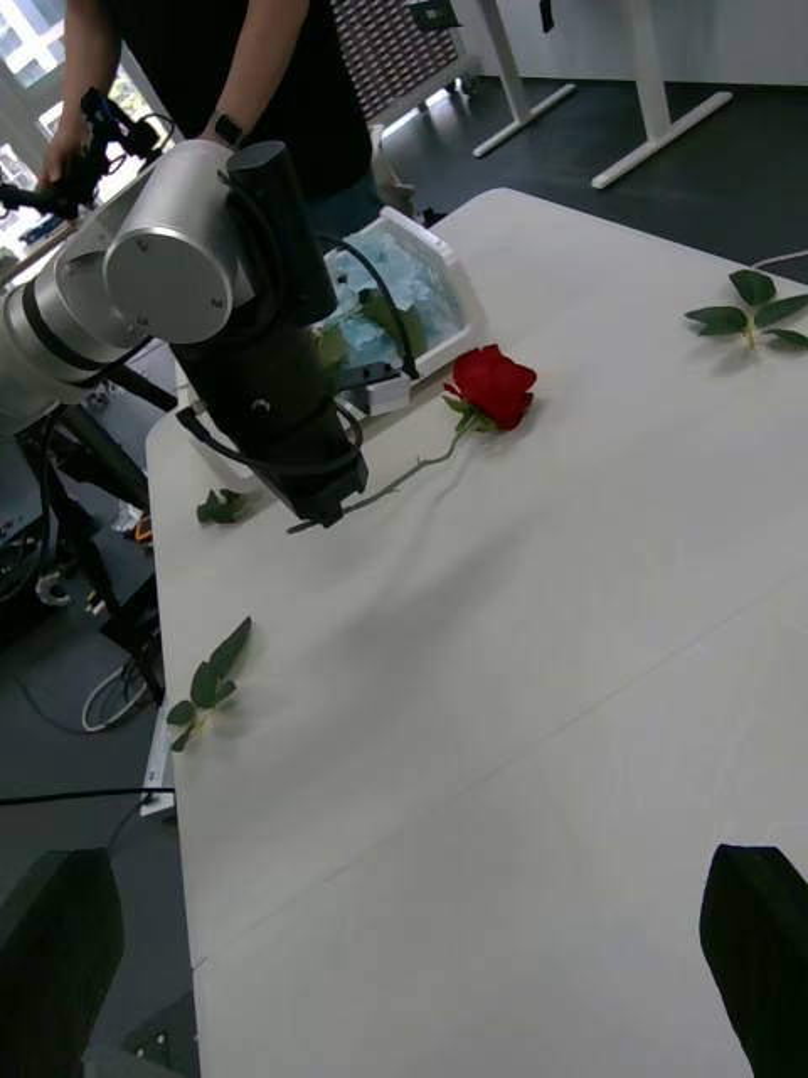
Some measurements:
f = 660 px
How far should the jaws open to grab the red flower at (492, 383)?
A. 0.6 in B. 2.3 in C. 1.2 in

B

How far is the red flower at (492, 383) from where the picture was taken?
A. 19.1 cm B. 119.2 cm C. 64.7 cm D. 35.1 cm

C

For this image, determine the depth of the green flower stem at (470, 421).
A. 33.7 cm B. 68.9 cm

B

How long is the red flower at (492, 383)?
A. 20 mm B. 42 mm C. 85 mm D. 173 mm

C

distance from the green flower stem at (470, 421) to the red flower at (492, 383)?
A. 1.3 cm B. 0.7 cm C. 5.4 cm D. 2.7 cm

C

